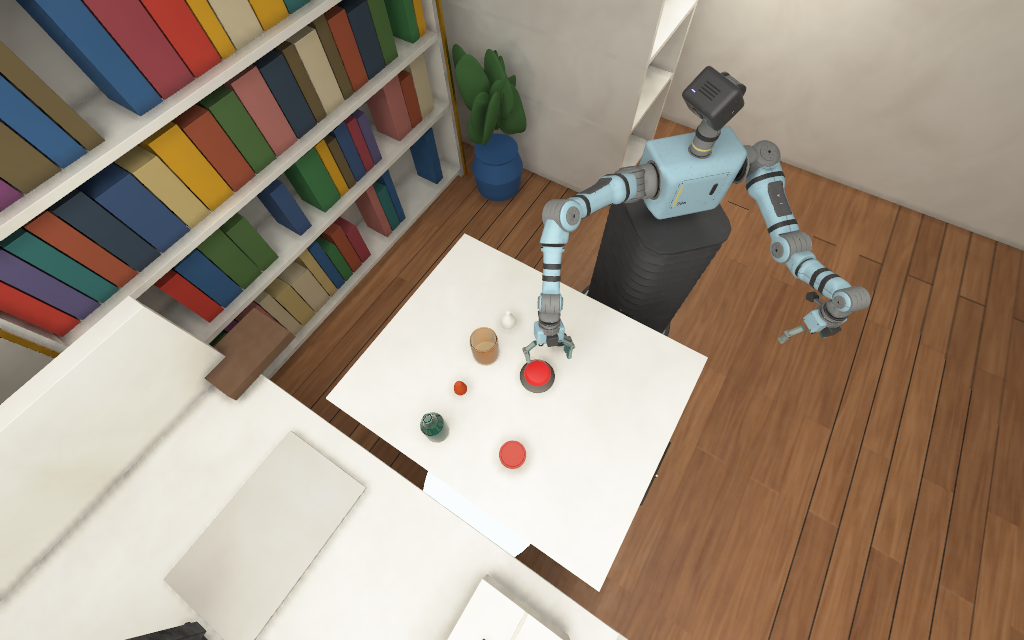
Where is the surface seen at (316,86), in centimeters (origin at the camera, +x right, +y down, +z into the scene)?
(-82.6, -98.6, 181.4)

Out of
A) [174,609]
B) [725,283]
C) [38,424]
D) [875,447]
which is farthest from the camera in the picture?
[725,283]

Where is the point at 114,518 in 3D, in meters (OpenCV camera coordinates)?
(-1.291, 0.645, 1.395)

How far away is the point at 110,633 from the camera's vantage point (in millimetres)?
1254

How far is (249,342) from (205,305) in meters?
0.447

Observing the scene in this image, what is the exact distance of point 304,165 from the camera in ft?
6.396

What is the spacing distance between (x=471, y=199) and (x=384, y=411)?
195.5 cm

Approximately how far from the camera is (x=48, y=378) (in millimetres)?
1148

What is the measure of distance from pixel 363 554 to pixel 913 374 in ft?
9.354

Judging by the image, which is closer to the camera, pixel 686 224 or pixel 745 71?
pixel 686 224

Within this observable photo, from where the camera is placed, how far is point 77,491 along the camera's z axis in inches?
52.75

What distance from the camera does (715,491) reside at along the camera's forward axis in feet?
6.848

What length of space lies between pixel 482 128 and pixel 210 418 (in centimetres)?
194.6

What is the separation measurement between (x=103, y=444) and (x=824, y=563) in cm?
284.2

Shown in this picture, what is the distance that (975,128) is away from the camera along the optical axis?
7.693 ft

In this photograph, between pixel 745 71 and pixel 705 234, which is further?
pixel 745 71

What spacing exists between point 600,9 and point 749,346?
188.4 centimetres

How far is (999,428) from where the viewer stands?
2188 mm

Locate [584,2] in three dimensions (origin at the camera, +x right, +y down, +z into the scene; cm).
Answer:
(33.4, -146.1, 197.6)

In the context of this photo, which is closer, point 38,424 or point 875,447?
point 38,424

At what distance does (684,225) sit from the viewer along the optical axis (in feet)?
4.779

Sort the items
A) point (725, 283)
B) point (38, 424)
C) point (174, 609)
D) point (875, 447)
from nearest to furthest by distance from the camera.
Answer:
point (38, 424), point (174, 609), point (875, 447), point (725, 283)

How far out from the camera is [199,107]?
1514mm
